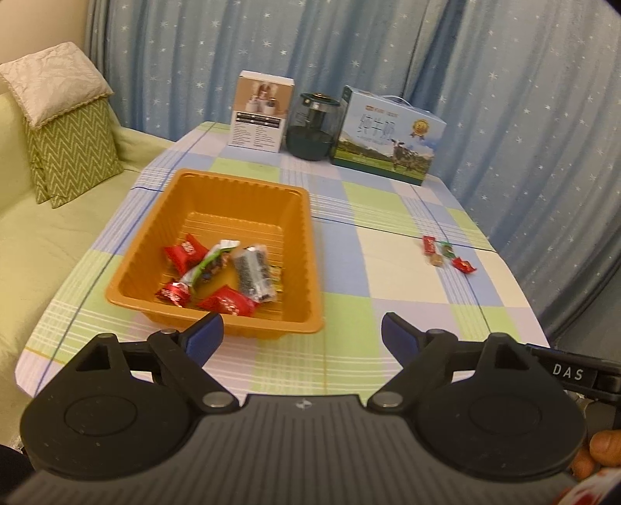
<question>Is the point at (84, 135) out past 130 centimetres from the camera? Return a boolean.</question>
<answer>false</answer>
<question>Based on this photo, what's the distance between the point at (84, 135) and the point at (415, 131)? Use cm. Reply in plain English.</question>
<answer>Taking depth into account, the point at (84, 135) and the point at (415, 131) are 118.1 centimetres apart.</answer>
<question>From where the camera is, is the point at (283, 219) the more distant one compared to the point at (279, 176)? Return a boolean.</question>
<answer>false</answer>
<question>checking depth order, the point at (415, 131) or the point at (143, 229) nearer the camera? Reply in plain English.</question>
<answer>When the point at (415, 131) and the point at (143, 229) are compared by distance to the camera, the closer is the point at (143, 229).</answer>
